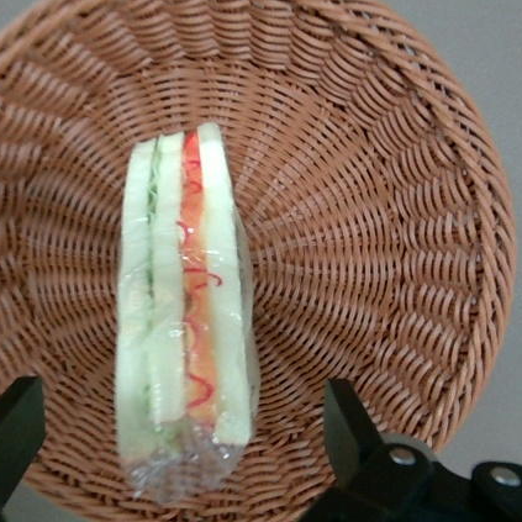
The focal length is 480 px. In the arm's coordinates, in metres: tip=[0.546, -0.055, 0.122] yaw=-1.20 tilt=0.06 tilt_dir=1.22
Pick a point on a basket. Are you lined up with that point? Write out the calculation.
Basket: pixel (374, 198)
Spot straight below the gripper: (187, 383)
Offset right in the image ≈ 0.092 m
Offset up in the image ≈ 0.057 m
Image right, in the arm's axes = (cos(yaw), sin(yaw)) = (cos(-1.20), sin(-1.20)) = (0.362, -0.932)
Image up, in the arm's axes = (-sin(yaw), cos(yaw)) = (0.932, 0.362)
Move = offset right × image right + offset up × image up = 0.092 × (0.362, -0.932) + 0.057 × (0.932, 0.362) = (0.086, -0.065) m
New position = tip + move = (0.546, -0.055) + (0.086, -0.065) = (0.632, -0.120) m
Distance to move = √(0.086² + (-0.065)²) = 0.108 m
Lined up (within 0.02 m)? 0.108 ≥ 0.02, so no
